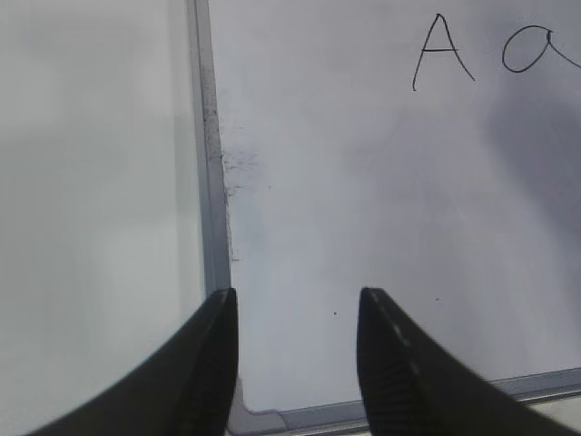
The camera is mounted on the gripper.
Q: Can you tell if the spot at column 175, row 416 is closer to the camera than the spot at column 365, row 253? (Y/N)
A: Y
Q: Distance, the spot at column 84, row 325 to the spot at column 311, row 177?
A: about 17.8 cm
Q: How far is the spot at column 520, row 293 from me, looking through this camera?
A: about 32.7 cm
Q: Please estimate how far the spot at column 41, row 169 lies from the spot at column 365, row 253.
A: about 22.8 cm
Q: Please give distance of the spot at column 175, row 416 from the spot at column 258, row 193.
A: about 25.8 cm
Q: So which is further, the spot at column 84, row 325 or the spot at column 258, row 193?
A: the spot at column 258, row 193
